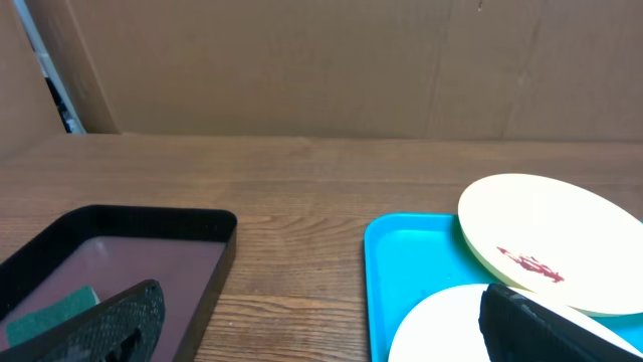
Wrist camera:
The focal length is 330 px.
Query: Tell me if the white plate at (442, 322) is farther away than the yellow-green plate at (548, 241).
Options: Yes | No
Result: No
